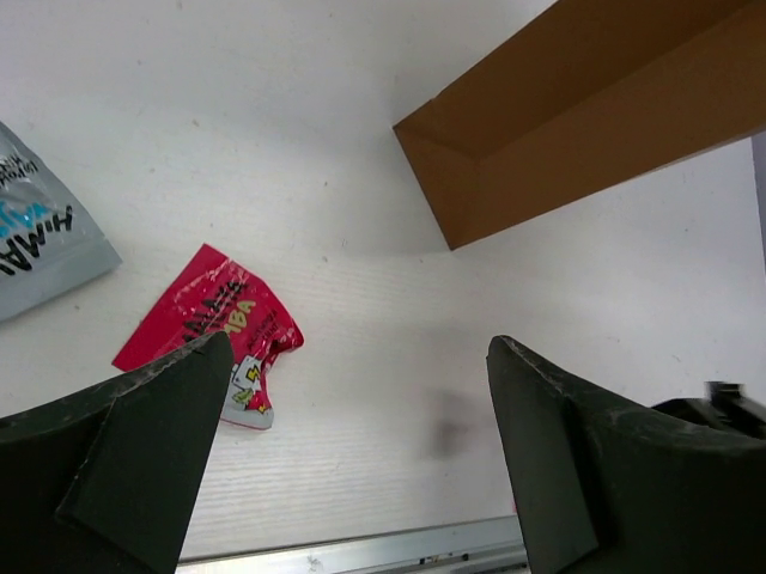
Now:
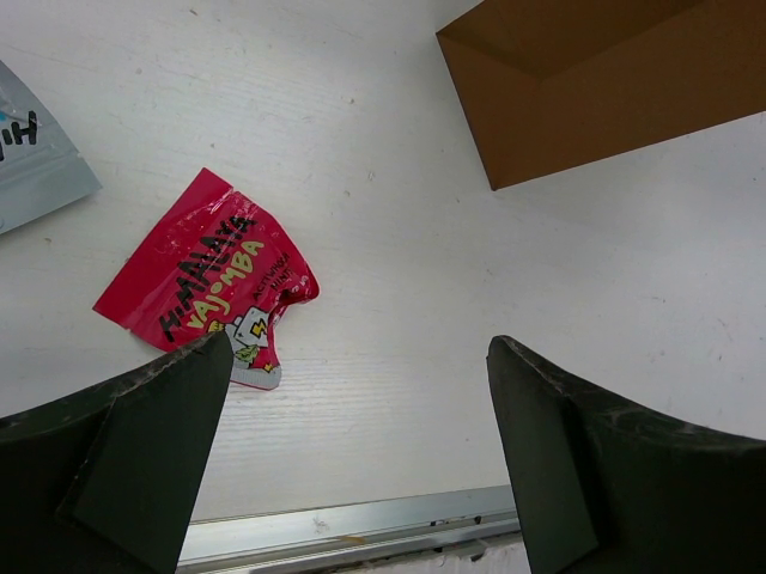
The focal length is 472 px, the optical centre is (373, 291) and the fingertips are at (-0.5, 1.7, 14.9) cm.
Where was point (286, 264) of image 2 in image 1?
[275, 319]
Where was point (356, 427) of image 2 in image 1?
[342, 464]
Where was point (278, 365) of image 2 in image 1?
[270, 407]
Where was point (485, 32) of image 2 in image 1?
[430, 126]
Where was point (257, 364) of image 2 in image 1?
[252, 405]
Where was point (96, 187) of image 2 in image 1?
[118, 262]
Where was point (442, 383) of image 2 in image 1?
[419, 422]
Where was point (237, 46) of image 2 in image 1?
[230, 146]
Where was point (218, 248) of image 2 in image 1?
[217, 308]
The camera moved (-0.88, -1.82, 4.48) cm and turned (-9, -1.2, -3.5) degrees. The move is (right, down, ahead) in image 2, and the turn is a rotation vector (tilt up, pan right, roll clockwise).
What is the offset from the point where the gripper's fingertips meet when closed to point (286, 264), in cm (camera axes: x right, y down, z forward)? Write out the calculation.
Match in image 1: (275, 319)
Lens distortion: small
Without the rotation = (275, 319) rotated by (9, 1.2, 3.5) degrees = (286, 239)
Parallax in y = 239 − 264 = -25 px
Pixels from centre = 239 − 291 = -52 px
Depth = (focal length × move down − pixels from centre × move ahead) ÷ parallax = (472 × (-1.82) − (-52) × 4.48) ÷ (-25) = (-859.04 − (-232.96)) ÷ (-25) = -626.08 ÷ (-25) = 25.0 cm
Right of the camera = (x − centre x) × depth ÷ focal length = (286 − 373) × 25.0 ÷ 472 = -4.6 cm
Down from the camera = (y − centre y) × depth ÷ focal length = (264 − 291) × 25.0 ÷ 472 = -1.4 cm
Offset = (right, down, depth) − fingertips = (-4.6, -1.4, 25.0) − (-0.5, 1.7, 14.9) = (-4.1, -3.1, 10.1) cm
Would closing now pinch that exact spot? no
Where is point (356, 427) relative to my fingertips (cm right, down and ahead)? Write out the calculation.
Match in image 1: (342, 464)
Lens distortion: small
Without the rotation = (342, 464) rotated by (9, 1.2, 3.5) degrees = (345, 382)
Parallax in y = 382 − 427 = -45 px
Pixels from centre = 382 − 291 = 91 px
Depth = (focal length × move down − pixels from centre × move ahead) ÷ parallax = (472 × (-1.82) − 91 × 4.48) ÷ (-45) = (-859.04 − 407.68) ÷ (-45) = -1266.72 ÷ (-45) = 28.1 cm
Right of the camera = (x − centre x) × depth ÷ focal length = (356 − 373) × 28.1 ÷ 472 = -1.0 cm
Down from the camera = (y − centre y) × depth ÷ focal length = (427 − 291) × 28.1 ÷ 472 = 8.1 cm
Offset = (right, down, depth) − fingertips = (-1.0, 8.1, 28.1) − (-0.5, 1.7, 14.9) = (-0.5, 6.4, 13.2) cm
Would closing now pinch that exact spot? no
